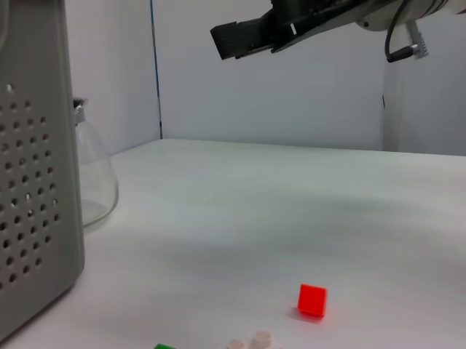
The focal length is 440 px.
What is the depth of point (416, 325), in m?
0.27
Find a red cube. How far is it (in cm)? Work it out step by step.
Position in the image: (313, 296)
Edges: (310, 314), (315, 286)
Size in the image = sqrt((315 - 310)**2 + (314 - 286)**2) = 28 px
Real size ~ 1.7 cm
Distance from the camera = focal length * real size / size in the image = 440 * 1.7 / 28 = 26.7 cm
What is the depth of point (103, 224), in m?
0.43
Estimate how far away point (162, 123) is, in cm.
84.3
